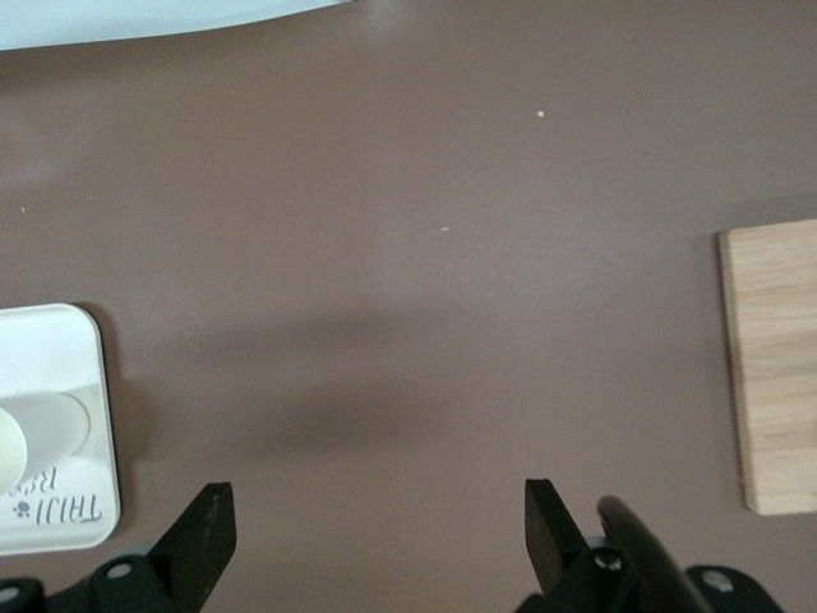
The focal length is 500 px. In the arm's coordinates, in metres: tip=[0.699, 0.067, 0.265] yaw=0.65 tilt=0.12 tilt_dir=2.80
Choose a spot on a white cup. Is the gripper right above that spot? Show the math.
White cup: at (44, 427)
Where the gripper would land: (417, 373)
Error right in the image ≈ -0.297 m
Error up in the image ≈ -0.033 m
Image right, in the arm's axes = (cos(yaw), sin(yaw)) = (cos(0.65), sin(0.65)) = (0.796, 0.605)
Image up, in the arm's axes = (-sin(yaw), cos(yaw)) = (-0.605, 0.796)
Move = error right × image right + error up × image up = -0.297 × (0.796, 0.605) + (-0.033) × (-0.605, 0.796) = (-0.216, -0.206) m
Target = tip + move = (0.699, 0.067) + (-0.216, -0.206) = (0.483, -0.139) m
Length of the move = √((-0.216)² + (-0.206)²) = 0.298 m
Lined up (within 0.02 m)? 0.298 ≥ 0.02, so no
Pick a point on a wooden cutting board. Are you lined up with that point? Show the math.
Wooden cutting board: at (767, 261)
Where the gripper would land: (417, 373)
Error right in the image ≈ 0.289 m
Error up in the image ≈ 0.091 m
Image right, in the arm's axes = (cos(yaw), sin(yaw)) = (cos(0.65), sin(0.65)) = (0.796, 0.605)
Image up, in the arm's axes = (-sin(yaw), cos(yaw)) = (-0.605, 0.796)
Move = error right × image right + error up × image up = 0.289 × (0.796, 0.605) + 0.091 × (-0.605, 0.796) = (0.175, 0.247) m
Target = tip + move = (0.699, 0.067) + (0.175, 0.247) = (0.874, 0.314) m
Length of the move = √(0.175² + 0.247²) = 0.303 m
Lined up (within 0.02 m)? 0.303 ≥ 0.02, so no
